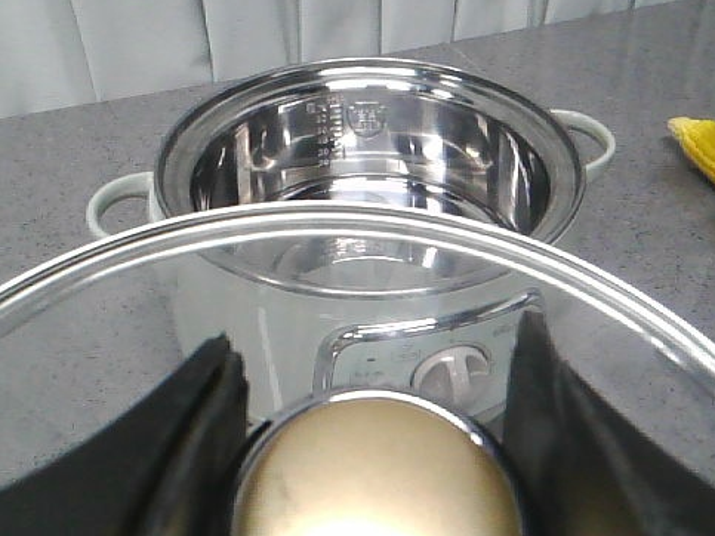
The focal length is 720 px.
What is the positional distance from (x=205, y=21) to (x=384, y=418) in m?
0.680

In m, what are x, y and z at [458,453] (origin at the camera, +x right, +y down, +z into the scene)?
(0.014, 0.026, 0.103)

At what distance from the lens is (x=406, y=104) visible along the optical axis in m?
0.489

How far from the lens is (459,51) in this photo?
817mm

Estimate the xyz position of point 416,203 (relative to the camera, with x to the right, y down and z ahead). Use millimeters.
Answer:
(42, -45, 506)

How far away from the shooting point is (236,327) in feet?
0.988

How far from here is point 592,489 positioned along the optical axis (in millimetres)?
87

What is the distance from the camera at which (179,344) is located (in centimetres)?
37.5

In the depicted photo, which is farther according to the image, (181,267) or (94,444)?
(181,267)

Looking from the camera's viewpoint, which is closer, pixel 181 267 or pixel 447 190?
pixel 181 267

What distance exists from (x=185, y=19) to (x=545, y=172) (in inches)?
17.79

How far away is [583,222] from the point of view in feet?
1.863

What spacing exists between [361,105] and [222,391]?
0.408 m

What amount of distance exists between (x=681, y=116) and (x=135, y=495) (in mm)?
728

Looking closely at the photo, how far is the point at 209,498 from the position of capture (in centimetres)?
9.8

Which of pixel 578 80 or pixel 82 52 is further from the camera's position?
pixel 578 80

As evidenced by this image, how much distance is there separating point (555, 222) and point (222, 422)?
26.8 centimetres

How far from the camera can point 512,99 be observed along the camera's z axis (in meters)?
0.447

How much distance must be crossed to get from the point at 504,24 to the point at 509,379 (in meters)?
0.811

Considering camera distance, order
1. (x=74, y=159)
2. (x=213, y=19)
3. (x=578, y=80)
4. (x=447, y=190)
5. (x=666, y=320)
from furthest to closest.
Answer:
1. (x=578, y=80)
2. (x=213, y=19)
3. (x=74, y=159)
4. (x=447, y=190)
5. (x=666, y=320)

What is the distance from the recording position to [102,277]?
17.8 cm

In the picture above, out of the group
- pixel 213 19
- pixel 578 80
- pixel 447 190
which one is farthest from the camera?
pixel 578 80

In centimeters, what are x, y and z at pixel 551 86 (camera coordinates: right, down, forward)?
(20.4, -19.1, 74.9)
